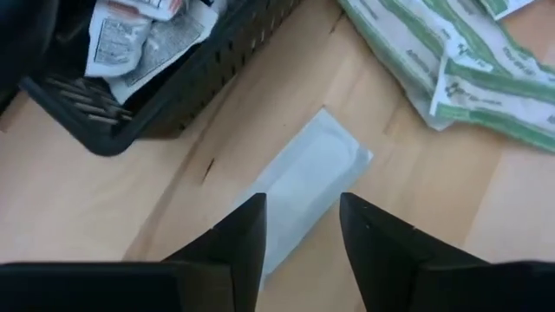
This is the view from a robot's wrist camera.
> From the viewpoint of someone facing the lens, which side is the white packet near (118,27) on when compared to the green strip near (499,83), left or right? Return JSON.
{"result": "right"}
> Would pulling the white packet near (118,27) toward the green strip near (499,83) mean dragging it to the left in the image? Return JSON.
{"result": "no"}
